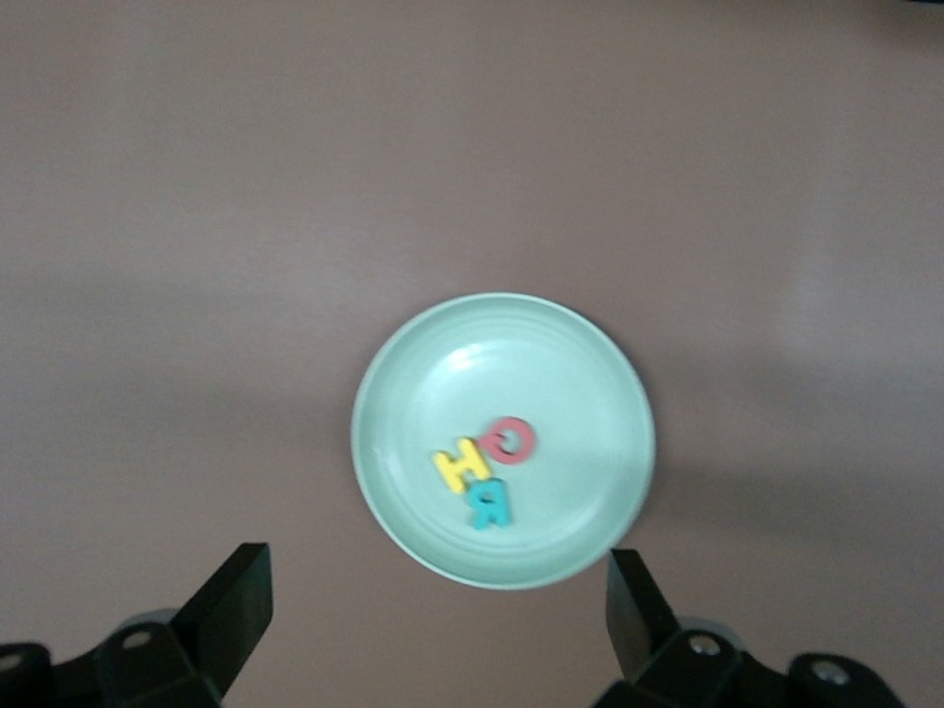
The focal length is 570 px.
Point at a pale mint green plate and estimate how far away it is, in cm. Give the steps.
Position in the image: (480, 360)
Opposite edges: (353, 441), (654, 441)
Size in the image = 654 - 353 = 301 px
Physical size: about 20.0 cm
Distance = focal length * physical size / size in the image = 570 * 20.0 / 301 = 37.9 cm
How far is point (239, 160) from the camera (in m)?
0.420
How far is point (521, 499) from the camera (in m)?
0.401
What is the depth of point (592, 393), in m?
0.386
